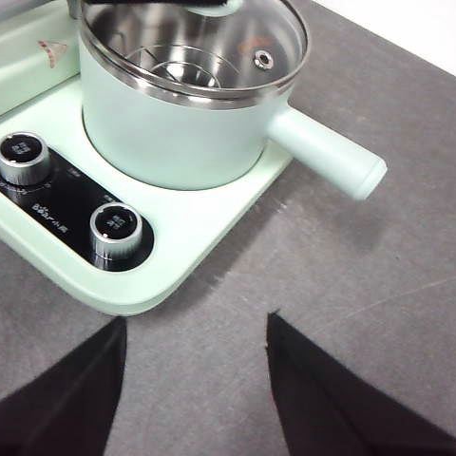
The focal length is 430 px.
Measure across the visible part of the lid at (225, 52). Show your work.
True size ≈ 14.3 cm
Edges: (92, 52), (306, 52)
Size in pixels = 306 - 92 = 214 px
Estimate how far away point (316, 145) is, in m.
0.29
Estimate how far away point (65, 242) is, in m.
0.28
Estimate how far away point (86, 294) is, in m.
0.27
